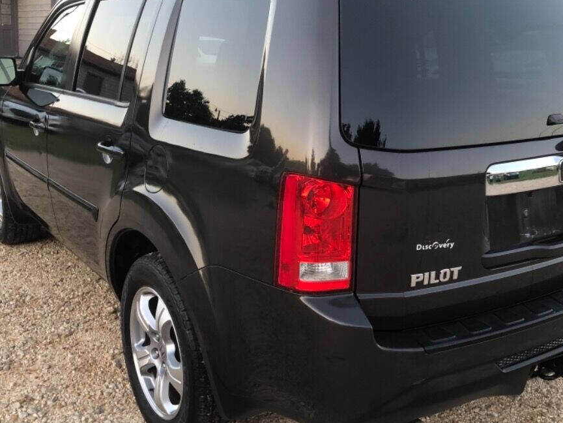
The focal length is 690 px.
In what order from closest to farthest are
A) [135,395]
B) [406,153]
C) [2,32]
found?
[406,153] → [135,395] → [2,32]

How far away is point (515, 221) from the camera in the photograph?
7.47 feet

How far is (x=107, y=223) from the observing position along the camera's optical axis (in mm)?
3084

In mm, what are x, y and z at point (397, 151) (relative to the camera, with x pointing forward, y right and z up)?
(2038, 346, 177)

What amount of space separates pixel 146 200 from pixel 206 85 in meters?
0.51

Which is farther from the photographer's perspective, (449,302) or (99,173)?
(99,173)

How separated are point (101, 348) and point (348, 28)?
2361mm

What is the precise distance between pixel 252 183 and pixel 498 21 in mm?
1011

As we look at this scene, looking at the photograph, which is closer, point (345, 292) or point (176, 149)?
point (345, 292)

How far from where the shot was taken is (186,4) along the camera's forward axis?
2.74 m

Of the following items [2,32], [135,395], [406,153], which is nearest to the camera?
[406,153]

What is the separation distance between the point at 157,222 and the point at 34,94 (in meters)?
1.85

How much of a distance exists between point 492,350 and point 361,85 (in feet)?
3.12

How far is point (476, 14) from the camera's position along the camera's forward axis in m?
2.27

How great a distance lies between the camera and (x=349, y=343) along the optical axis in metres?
2.04

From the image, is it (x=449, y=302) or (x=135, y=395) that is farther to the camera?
(x=135, y=395)

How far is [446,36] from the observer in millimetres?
2179

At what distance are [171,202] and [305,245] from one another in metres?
0.68

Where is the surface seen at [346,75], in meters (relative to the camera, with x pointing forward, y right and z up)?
(2.03, 0.19, 0.40)

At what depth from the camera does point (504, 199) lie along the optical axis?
2237 millimetres

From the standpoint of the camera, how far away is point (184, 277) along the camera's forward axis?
8.06 feet

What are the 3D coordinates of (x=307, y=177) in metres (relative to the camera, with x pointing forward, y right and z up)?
(2.03, 0.08, 0.10)

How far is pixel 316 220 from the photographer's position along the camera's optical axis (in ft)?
6.71
